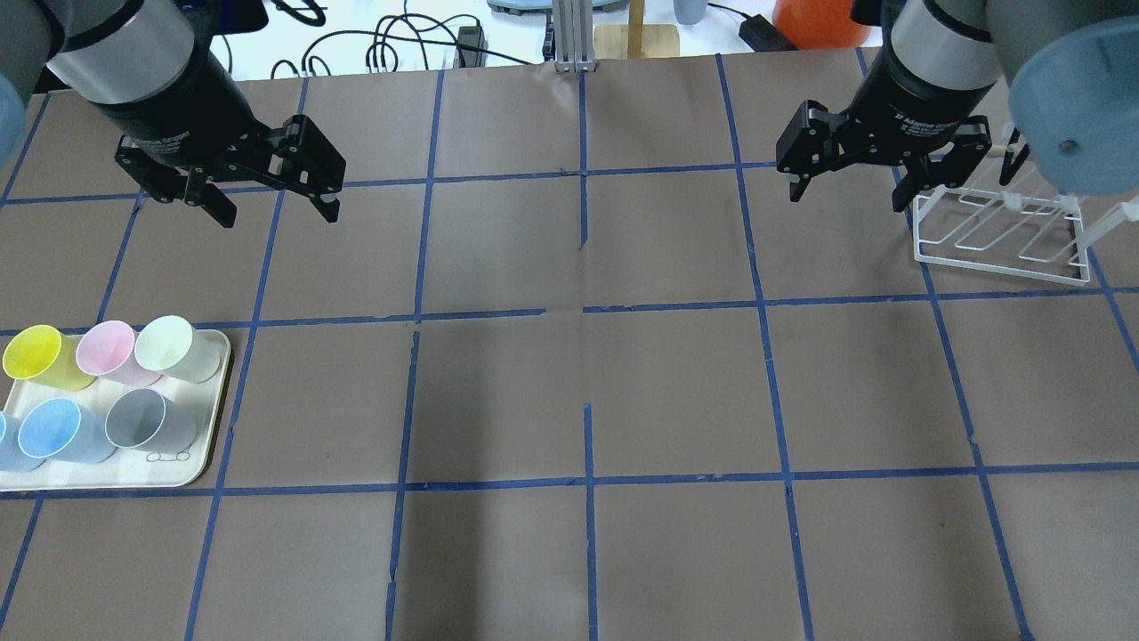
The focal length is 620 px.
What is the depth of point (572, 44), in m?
1.02
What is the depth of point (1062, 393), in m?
0.80
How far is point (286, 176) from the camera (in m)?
0.46
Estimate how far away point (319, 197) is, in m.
0.49
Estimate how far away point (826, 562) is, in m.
0.73
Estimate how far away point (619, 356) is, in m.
0.85
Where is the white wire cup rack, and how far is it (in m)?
(1051, 239), 0.887 m
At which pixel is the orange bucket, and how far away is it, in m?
(807, 24), 1.102 m
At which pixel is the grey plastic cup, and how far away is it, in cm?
(141, 418), 81.1 cm
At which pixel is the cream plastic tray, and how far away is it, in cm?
(120, 468), 82.9 cm
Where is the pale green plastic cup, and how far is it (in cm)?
(168, 344), 84.8 cm
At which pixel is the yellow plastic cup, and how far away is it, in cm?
(36, 352), 84.8 cm
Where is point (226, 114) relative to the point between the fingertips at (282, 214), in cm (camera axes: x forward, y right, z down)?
-12.9, 2.4, -4.2
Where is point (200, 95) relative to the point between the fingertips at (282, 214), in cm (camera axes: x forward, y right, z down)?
-15.1, 2.1, -4.6
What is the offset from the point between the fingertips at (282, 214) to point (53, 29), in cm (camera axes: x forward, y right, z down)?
-24.5, 0.9, -4.3
